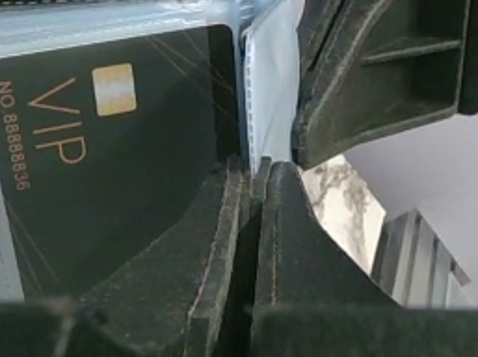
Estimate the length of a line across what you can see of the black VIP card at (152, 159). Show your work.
Real size ≈ 5.3 cm
Endpoints: (2, 182), (239, 146)
Size in the image = √((239 − 2)² + (182 − 146)²) = 240 px
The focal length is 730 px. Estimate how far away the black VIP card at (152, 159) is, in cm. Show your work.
Distance from the camera = focal length × real size / size in the image = 730 × 5.3 / 240 = 16.1 cm
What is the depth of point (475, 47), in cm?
23.8
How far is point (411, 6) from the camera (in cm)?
22.4
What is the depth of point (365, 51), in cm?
20.6
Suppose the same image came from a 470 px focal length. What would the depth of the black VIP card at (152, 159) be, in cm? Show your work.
Distance from the camera = focal length × real size / size in the image = 470 × 5.3 / 240 = 10.4 cm
